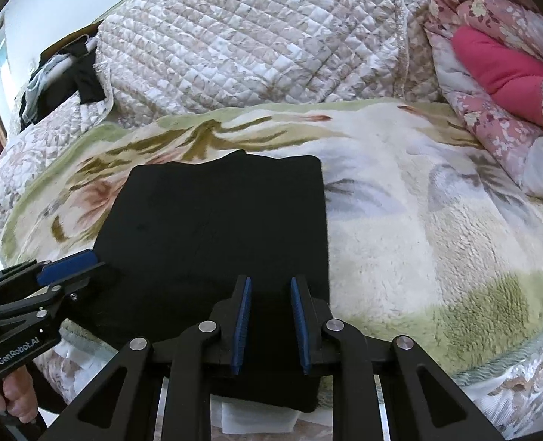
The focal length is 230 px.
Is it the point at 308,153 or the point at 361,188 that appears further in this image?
the point at 308,153

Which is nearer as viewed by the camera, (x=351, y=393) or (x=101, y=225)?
(x=351, y=393)

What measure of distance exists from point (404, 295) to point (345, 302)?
4.0 cm

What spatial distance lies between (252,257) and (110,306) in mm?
109

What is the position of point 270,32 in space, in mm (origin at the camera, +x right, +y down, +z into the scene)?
(-3, -406, 373)

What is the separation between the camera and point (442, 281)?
0.13m

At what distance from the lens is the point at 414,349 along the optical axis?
58 mm

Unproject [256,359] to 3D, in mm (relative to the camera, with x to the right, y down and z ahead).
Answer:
(-7, 72, 104)

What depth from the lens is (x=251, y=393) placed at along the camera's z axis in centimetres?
9.5

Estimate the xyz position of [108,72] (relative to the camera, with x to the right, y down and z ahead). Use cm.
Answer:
(-44.5, -40.9, 41.0)

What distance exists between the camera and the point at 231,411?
0.10 m

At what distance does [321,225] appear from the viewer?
15.9cm

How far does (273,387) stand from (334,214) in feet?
0.44

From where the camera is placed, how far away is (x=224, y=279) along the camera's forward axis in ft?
0.44

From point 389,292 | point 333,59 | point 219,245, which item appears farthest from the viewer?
point 333,59

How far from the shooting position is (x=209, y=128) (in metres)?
0.40

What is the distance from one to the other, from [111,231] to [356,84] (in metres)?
0.50

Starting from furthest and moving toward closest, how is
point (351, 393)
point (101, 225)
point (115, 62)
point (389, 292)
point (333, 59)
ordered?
point (115, 62)
point (333, 59)
point (101, 225)
point (389, 292)
point (351, 393)

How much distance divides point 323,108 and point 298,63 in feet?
0.40

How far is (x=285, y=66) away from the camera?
0.40m

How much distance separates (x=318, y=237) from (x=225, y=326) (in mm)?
93

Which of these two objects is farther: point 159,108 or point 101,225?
point 159,108

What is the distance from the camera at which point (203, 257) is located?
14.5cm
